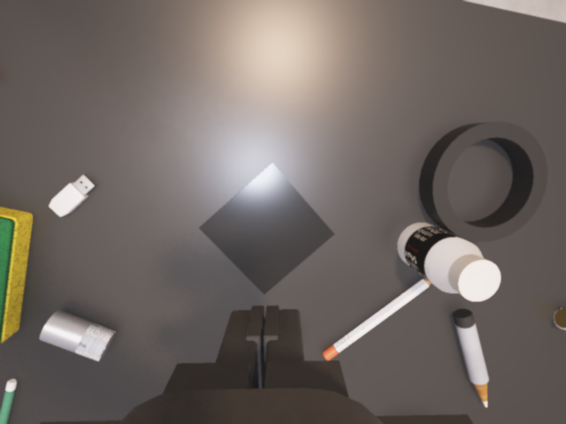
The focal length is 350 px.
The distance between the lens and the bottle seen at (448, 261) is 250 millimeters.
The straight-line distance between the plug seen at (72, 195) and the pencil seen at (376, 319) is 283 millimeters.
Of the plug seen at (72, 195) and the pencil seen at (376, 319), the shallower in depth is the plug.
